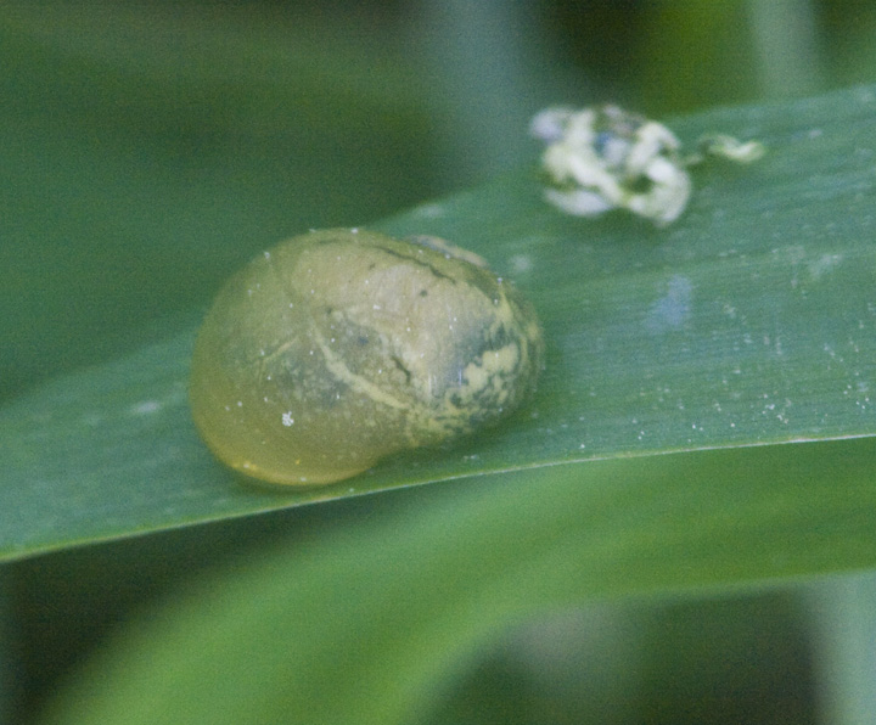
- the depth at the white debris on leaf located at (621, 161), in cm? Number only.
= 4.3
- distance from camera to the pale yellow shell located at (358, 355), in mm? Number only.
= 38
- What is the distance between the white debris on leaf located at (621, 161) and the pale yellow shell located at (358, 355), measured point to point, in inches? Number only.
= 0.5
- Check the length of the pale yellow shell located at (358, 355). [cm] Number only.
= 1.1
